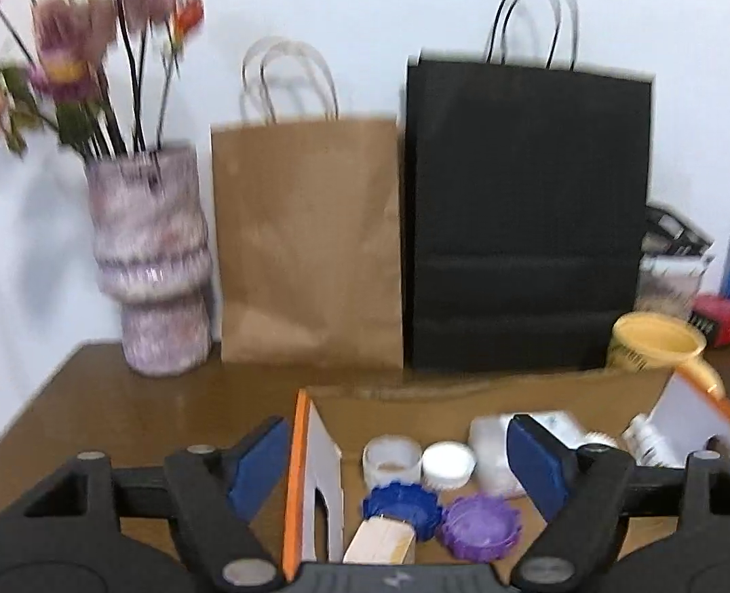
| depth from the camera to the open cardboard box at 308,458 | 32 centimetres |
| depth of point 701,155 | 57 centimetres |
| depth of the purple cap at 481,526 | 30 centimetres |
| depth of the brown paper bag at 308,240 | 53 centimetres |
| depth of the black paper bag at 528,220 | 49 centimetres |
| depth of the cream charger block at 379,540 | 27 centimetres |
